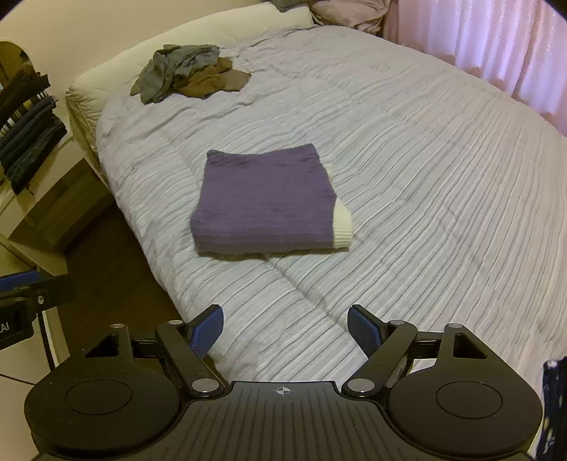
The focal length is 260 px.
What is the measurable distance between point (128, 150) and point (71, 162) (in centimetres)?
46.9

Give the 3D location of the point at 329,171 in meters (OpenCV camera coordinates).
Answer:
(0.088, -0.160, 0.543)

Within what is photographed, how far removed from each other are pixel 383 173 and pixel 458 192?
18.1cm

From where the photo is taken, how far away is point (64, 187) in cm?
101.2

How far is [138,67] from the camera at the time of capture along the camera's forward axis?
0.874m

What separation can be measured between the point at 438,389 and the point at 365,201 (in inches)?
18.82

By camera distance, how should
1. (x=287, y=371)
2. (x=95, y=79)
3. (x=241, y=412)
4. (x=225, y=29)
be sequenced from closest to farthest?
(x=241, y=412)
(x=287, y=371)
(x=95, y=79)
(x=225, y=29)

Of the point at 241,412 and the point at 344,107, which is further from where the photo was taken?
the point at 344,107

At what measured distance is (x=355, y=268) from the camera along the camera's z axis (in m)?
0.426

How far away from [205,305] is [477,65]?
1880mm

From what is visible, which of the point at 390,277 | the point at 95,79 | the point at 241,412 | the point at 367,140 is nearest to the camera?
the point at 241,412

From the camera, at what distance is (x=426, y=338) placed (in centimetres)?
8.3

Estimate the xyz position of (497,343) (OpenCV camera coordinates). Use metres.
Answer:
(0.355, 0.162, 0.324)

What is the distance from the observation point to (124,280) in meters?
1.132

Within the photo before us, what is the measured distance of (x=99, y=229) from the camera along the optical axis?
4.307 ft

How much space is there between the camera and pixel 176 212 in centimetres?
51.5

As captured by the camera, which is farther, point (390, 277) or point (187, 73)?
point (187, 73)

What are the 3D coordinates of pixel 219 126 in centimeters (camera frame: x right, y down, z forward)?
(-19.0, -33.7, 67.1)

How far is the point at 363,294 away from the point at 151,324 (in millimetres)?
978

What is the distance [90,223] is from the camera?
130.6cm

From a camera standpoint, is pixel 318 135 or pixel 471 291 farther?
pixel 318 135

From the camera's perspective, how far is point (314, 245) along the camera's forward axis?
43.0 centimetres

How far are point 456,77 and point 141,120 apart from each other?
4.164 feet
